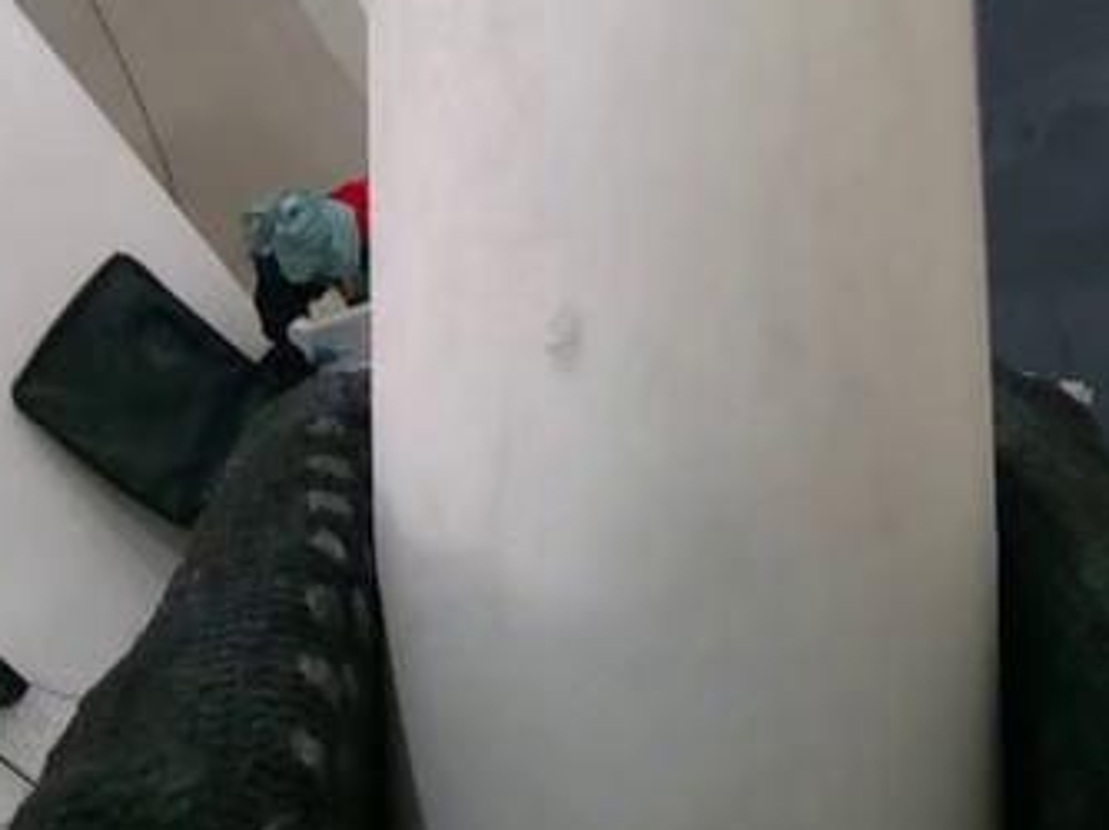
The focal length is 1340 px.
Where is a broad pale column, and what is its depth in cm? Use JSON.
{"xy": [682, 346], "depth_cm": 6.2}
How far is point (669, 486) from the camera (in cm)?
6.2
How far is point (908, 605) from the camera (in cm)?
6.5
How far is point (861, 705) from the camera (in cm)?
6.4
